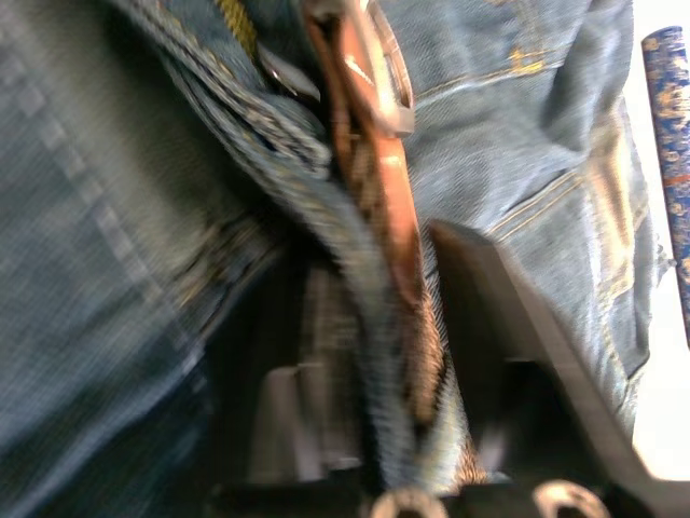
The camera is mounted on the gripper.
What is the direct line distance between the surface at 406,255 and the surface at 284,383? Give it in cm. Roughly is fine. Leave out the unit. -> 4
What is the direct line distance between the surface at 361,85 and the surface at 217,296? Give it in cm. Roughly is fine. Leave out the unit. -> 5
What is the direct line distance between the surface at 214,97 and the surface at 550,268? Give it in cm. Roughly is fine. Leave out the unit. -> 18
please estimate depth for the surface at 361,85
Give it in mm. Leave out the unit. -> 82
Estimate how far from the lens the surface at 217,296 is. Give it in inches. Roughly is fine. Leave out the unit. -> 3
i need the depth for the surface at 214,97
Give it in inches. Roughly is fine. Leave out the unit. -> 3
